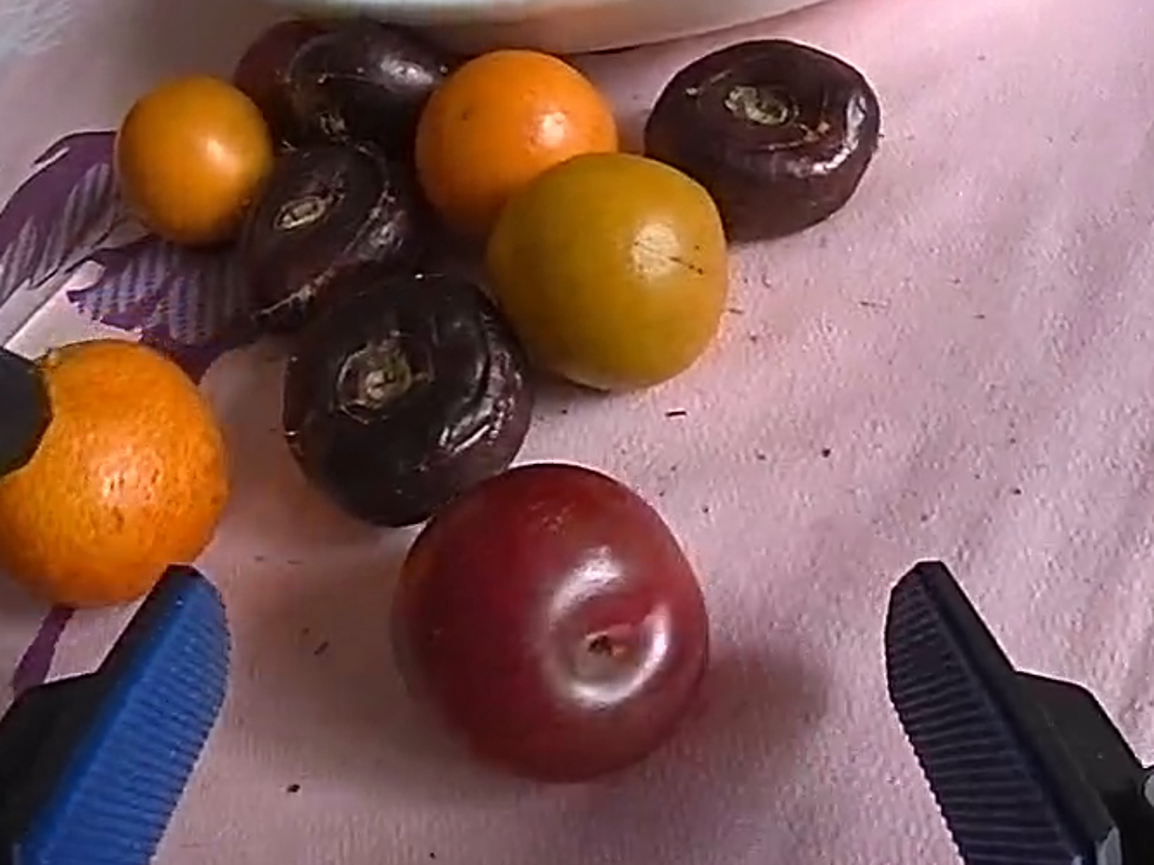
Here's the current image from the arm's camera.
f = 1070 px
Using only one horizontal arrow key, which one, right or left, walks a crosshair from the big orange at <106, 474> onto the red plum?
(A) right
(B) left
(A) right

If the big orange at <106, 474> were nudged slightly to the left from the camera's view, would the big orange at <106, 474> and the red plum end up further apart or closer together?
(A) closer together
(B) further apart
(B) further apart

